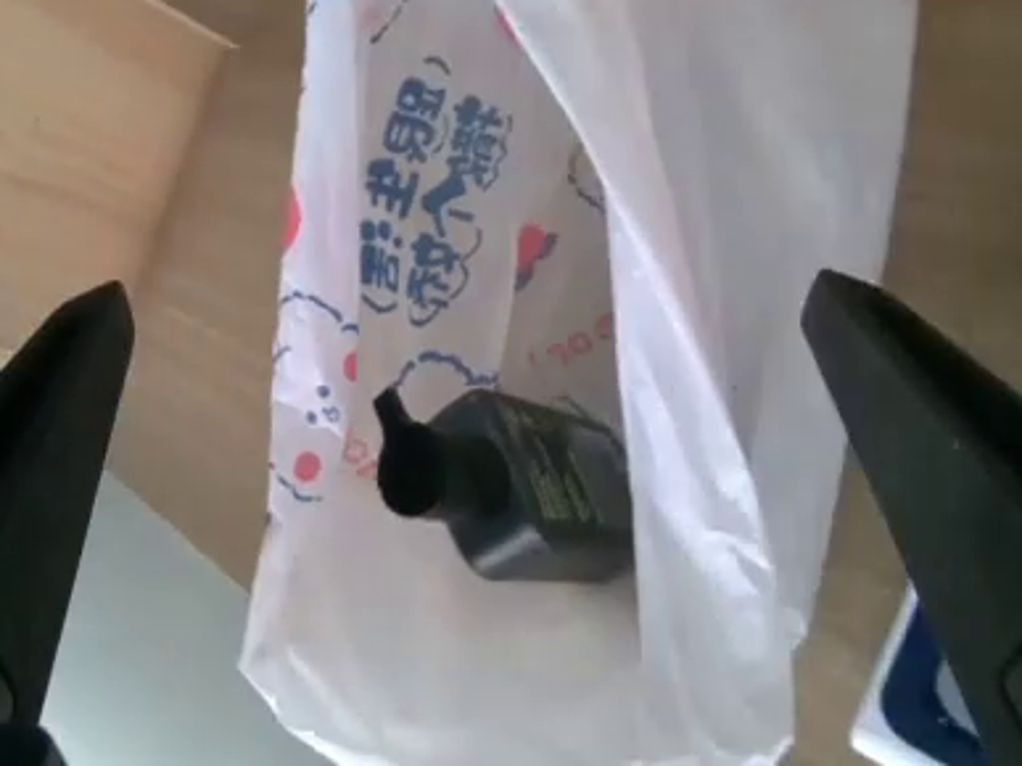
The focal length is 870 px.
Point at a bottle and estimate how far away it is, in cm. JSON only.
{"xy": [508, 471], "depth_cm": 29.7}
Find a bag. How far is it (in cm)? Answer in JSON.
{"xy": [606, 51], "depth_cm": 22.6}
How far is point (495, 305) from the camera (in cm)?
38.4
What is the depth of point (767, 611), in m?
0.216
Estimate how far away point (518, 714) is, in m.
0.316
